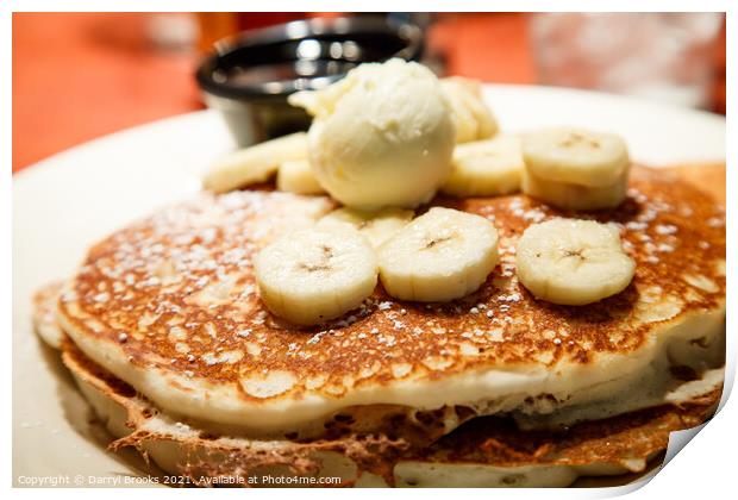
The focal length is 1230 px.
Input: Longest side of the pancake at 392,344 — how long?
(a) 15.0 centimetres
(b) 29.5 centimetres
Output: a
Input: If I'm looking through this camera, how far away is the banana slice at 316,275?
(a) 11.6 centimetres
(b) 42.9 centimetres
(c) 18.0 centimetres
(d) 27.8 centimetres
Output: d
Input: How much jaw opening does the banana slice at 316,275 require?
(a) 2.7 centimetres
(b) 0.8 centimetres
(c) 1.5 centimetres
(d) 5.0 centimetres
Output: a
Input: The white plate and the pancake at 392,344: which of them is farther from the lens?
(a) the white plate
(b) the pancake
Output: a
